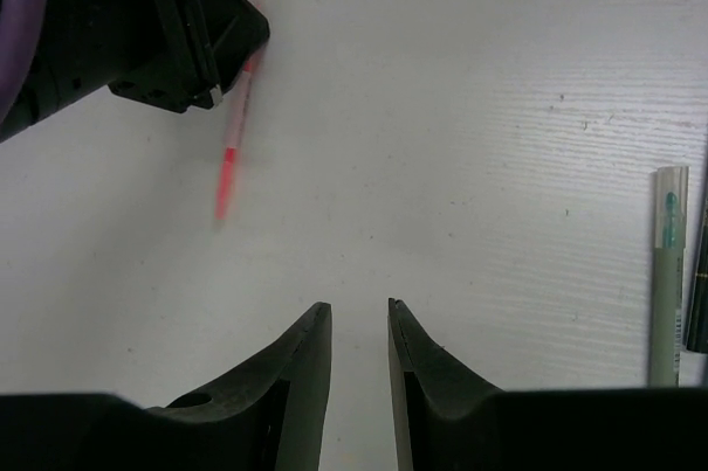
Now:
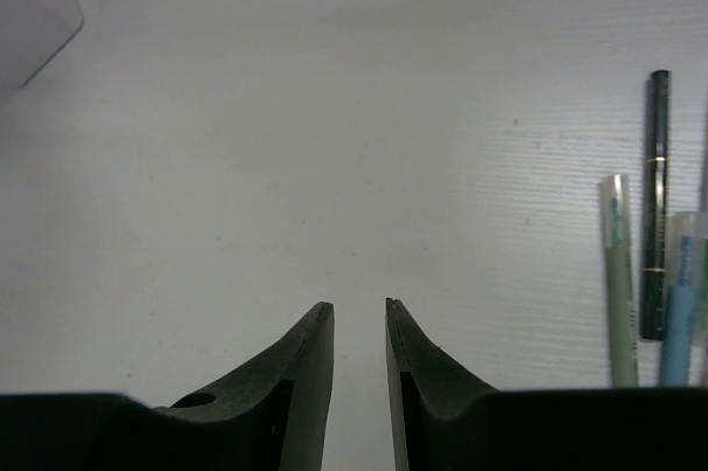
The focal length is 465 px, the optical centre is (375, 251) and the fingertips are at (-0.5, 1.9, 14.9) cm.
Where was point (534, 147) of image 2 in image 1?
[580, 128]
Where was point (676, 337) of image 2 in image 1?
out of view
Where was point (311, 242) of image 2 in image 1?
[324, 221]
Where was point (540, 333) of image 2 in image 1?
[571, 335]
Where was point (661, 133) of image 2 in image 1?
out of view
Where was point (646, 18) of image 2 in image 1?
out of view
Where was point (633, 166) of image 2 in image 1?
[695, 156]
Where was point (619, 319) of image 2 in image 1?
[664, 328]
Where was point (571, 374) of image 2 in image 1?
[602, 380]
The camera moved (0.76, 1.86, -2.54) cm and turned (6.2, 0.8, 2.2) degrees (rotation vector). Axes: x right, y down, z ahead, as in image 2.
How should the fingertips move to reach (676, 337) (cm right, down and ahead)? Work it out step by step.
Same point in image 1: out of view, so can't triangulate
Estimated depth ≈ 22.6 cm
Right of the camera ≈ 14.9 cm
Down from the camera ≈ 4.3 cm
Offset = (right, down, depth) − fingertips = (14.9, 4.3, 22.6) − (-0.5, 1.9, 14.9) = (15.4, 2.4, 7.7) cm
Would closing now pinch that exact spot? no
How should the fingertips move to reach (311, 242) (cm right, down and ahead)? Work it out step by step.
Same point in image 1: (324, 221)
Lens distortion: small
With the camera's turn undone = (324, 221) rotated by (-6.2, -0.8, -2.2) degrees = (317, 273)
Parallax in y = 273 − 242 = 31 px
Pixels from centre = 273 − 251 = 22 px
Depth = (focal length × move down − pixels from centre × move ahead) ÷ parallax = (465 × 1.86 − 22 × (-2.54)) ÷ 31 = (864.9 − (-55.88)) ÷ 31 = 920.78 ÷ 31 = 29.7 cm
Right of the camera = (x − centre x) × depth ÷ focal length = (311 − 375) × 29.7 ÷ 465 = -4.1 cm
Down from the camera = (y − centre y) × depth ÷ focal length = (242 − 251) × 29.7 ÷ 465 = -0.6 cm
Offset = (right, down, depth) − fingertips = (-4.1, -0.6, 29.7) − (-0.5, 1.9, 14.9) = (-3.6, -2.5, 14.8) cm
Would closing now pinch that exact spot? no
